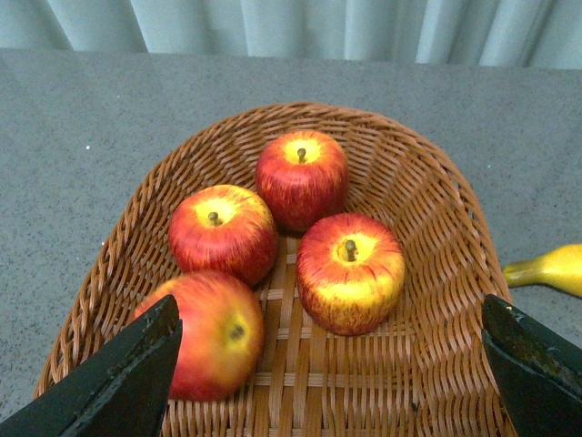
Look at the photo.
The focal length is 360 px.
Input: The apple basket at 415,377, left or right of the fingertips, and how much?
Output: 68 millimeters right.
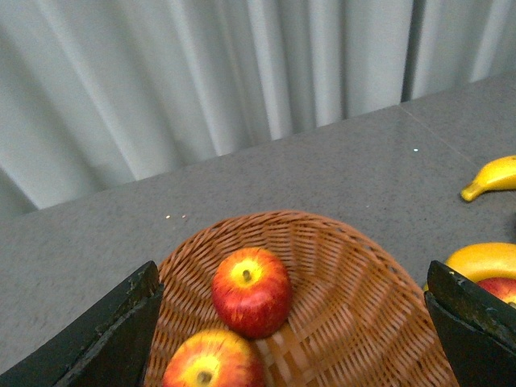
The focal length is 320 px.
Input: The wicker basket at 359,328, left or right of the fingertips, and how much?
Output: 82 millimeters right.
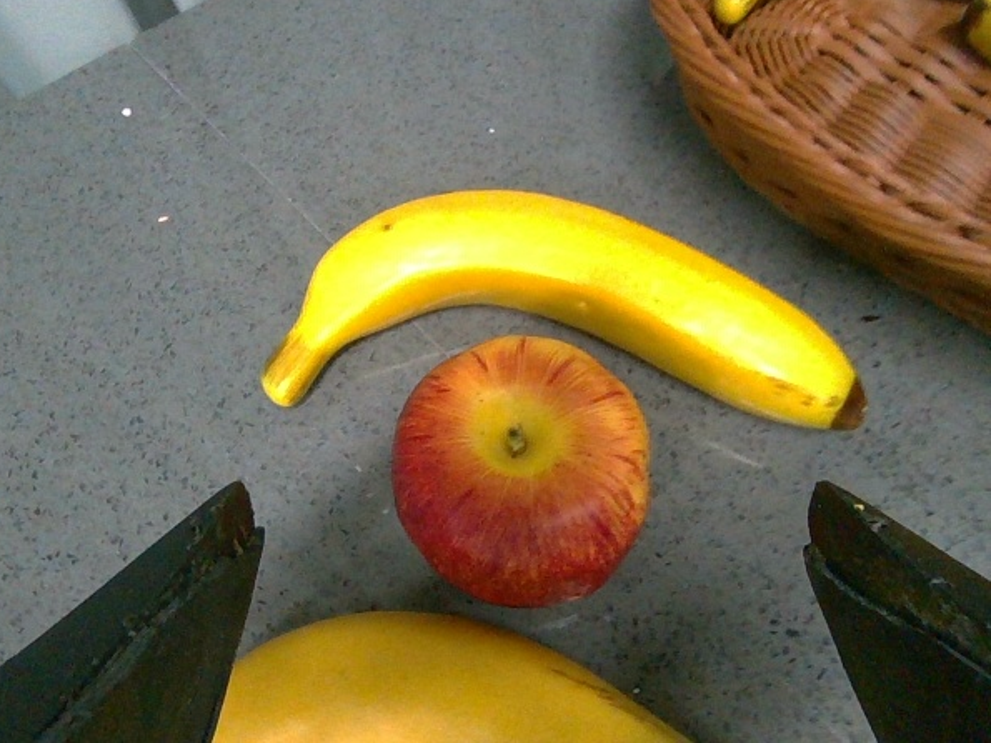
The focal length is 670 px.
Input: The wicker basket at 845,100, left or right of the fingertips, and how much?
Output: 153 millimeters right.
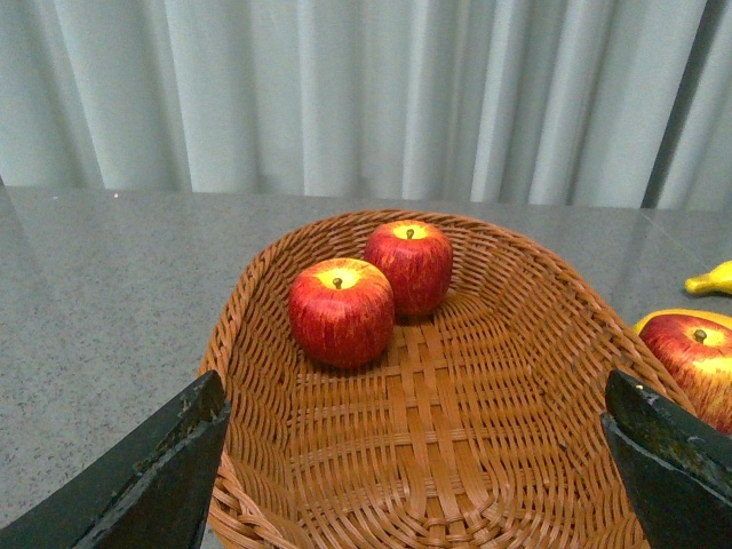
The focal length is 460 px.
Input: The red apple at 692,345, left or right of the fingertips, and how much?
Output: 189 millimeters right.
